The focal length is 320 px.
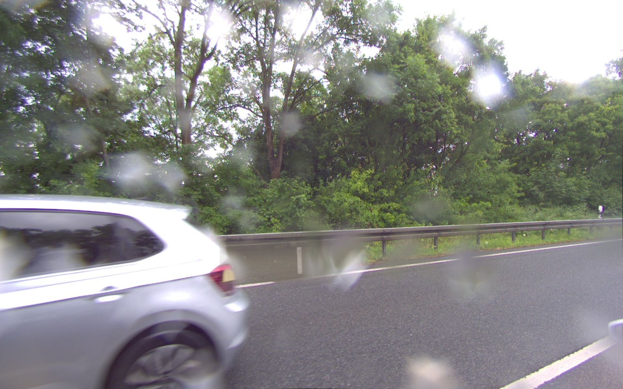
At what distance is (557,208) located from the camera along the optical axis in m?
18.0

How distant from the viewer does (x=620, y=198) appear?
69.5 ft

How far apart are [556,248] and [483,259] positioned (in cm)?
363

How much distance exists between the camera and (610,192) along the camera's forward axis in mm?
21034

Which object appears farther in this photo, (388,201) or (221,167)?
(388,201)

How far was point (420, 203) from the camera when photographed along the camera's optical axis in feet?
45.0

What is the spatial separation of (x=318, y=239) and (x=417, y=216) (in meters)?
7.57

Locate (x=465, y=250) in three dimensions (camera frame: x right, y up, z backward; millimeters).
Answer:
(4230, -1449, -8920)

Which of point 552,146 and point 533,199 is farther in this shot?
point 533,199

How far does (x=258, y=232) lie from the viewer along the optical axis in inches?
105

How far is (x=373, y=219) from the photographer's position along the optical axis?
487 inches

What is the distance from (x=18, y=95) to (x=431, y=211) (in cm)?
1318

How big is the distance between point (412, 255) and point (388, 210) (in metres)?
5.31

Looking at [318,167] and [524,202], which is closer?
[318,167]

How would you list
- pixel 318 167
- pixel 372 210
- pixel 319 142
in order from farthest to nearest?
pixel 319 142
pixel 318 167
pixel 372 210

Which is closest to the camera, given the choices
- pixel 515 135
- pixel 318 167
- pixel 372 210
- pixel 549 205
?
pixel 372 210

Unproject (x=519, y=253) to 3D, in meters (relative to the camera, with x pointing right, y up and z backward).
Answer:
(5.60, -1.47, -8.72)

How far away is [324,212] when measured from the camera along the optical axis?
34.8 ft

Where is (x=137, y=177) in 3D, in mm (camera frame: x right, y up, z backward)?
(-4671, 484, -8449)

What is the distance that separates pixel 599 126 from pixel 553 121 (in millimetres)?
3148

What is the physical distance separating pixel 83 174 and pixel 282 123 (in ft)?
24.7

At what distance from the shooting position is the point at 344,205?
35.1 ft

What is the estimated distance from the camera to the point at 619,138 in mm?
22370
